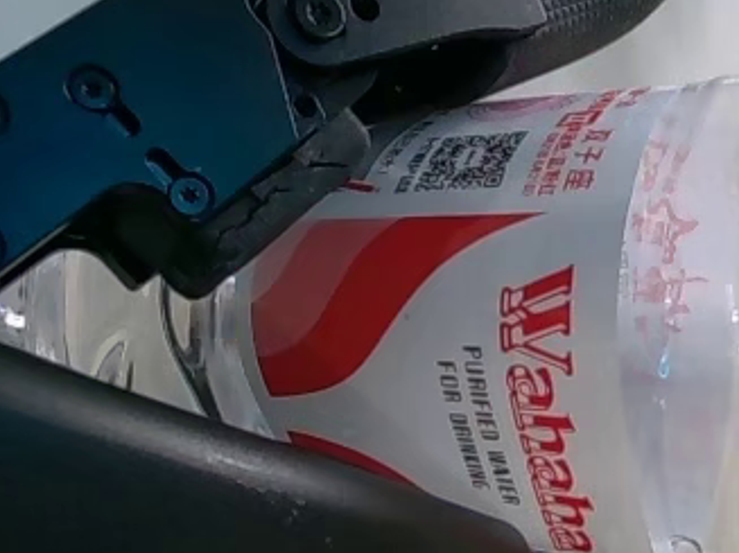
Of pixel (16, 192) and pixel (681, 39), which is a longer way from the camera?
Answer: The farther one is pixel (681, 39).
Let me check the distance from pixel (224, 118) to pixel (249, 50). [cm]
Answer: Somewhere around 0.7 centimetres.
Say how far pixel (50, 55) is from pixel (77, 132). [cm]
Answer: Roughly 0.7 centimetres.
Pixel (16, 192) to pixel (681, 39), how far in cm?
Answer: They're about 32.5 centimetres apart.
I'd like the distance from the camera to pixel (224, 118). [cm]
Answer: It's about 8.1 centimetres away.
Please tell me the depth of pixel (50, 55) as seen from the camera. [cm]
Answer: About 7.6 centimetres from the camera.
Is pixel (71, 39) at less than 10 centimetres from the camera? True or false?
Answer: True
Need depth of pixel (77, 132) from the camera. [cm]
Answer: Estimated at 7.6 centimetres.
